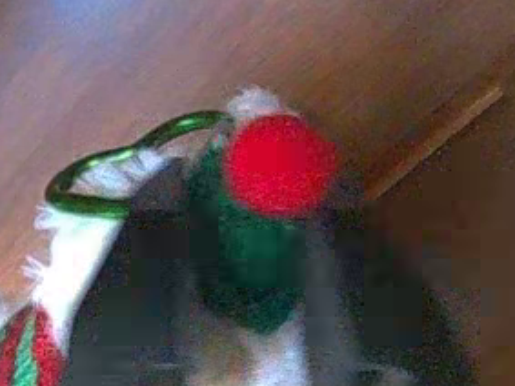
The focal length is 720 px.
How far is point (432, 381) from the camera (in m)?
0.078
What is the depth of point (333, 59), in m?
0.220
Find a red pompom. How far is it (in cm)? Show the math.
Position in the image: (281, 164)
Edge pixels: (231, 142), (327, 190)
Span in pixels = √((327 - 231)² + (190 - 142)²) = 107 px
Actual span ≈ 1.5 cm
Distance from the camera = focal length × actual span / span in pixels = 720 × 1.5 / 107 = 10.1 cm
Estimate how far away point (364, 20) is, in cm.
21.4
